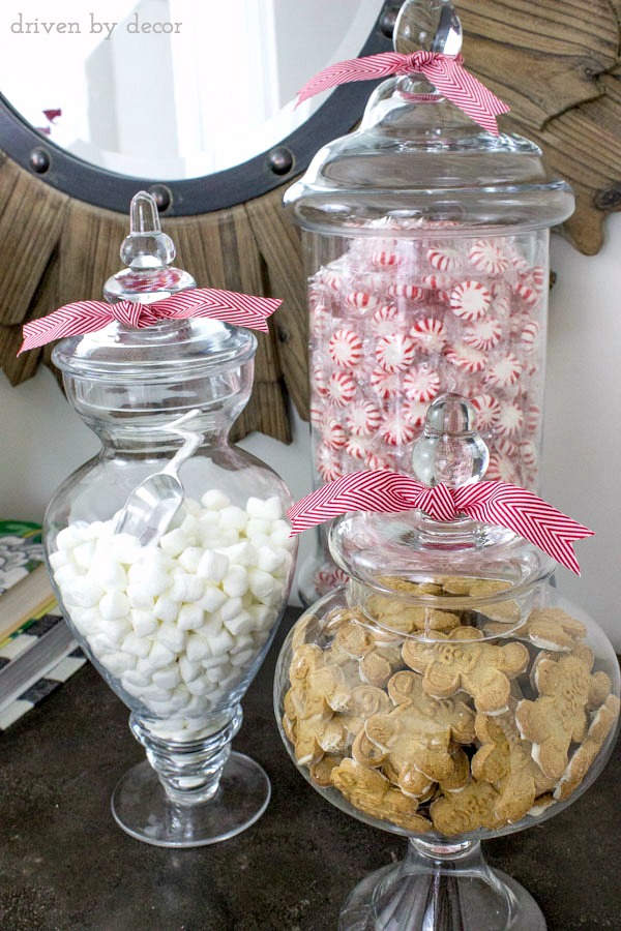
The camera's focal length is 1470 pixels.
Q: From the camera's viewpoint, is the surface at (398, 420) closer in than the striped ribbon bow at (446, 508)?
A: nope
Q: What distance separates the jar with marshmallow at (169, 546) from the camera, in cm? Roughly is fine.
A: 70 centimeters
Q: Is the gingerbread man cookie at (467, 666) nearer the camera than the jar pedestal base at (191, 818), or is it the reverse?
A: the gingerbread man cookie
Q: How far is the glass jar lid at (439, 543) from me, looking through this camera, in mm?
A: 622 millimeters
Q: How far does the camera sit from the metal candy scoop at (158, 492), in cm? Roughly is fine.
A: 71 centimeters
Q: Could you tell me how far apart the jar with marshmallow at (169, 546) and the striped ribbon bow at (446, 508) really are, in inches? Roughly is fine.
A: 6 inches
